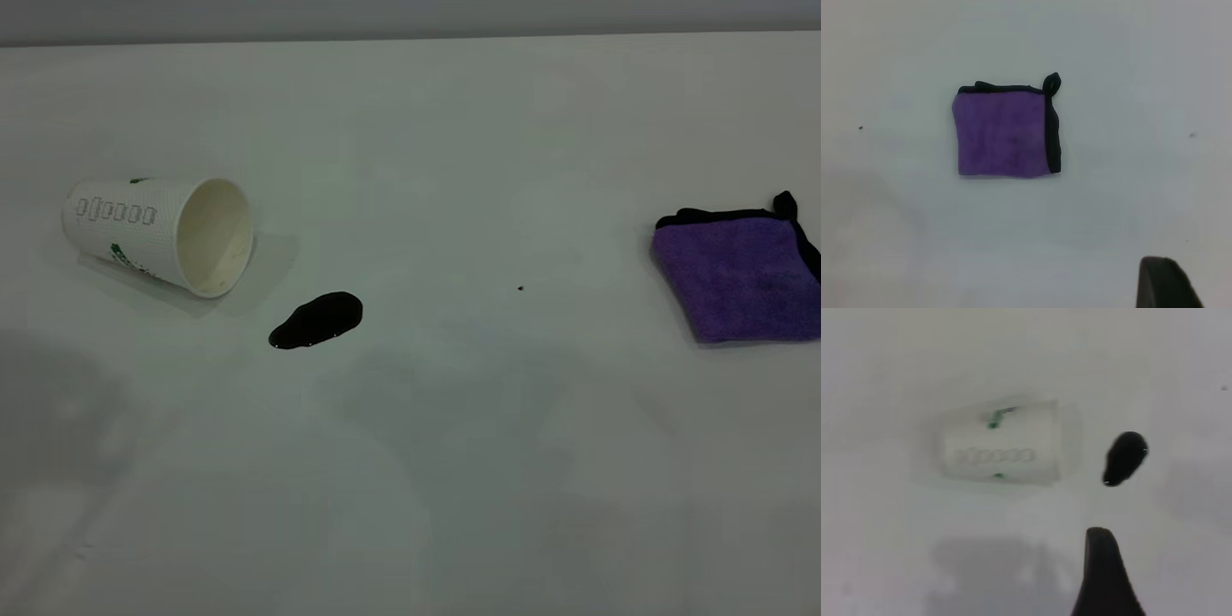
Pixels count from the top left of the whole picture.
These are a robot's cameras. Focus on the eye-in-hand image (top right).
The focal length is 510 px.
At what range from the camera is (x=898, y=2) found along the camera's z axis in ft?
2.22

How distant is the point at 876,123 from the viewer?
0.58m

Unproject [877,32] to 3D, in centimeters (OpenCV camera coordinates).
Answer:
(-19.1, -15.5, 64.8)

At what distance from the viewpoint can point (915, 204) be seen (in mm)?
526

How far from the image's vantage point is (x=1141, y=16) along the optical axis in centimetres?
68.4

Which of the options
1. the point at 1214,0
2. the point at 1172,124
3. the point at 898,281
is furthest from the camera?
the point at 1214,0

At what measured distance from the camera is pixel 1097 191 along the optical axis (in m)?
0.54

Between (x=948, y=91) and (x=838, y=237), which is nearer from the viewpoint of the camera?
(x=838, y=237)

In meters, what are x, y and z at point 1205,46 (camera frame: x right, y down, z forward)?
(0.227, -0.136, 0.659)

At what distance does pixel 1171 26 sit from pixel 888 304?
487 millimetres

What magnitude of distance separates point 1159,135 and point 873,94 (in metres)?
0.34

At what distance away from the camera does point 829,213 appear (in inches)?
20.35

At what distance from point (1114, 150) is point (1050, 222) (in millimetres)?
116

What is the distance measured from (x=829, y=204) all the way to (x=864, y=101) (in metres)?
0.13

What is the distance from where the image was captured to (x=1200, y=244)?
517 mm

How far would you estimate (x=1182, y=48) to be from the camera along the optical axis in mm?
656

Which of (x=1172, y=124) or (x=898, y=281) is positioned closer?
(x=898, y=281)

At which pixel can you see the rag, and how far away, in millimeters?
(1005, 132), 569 millimeters
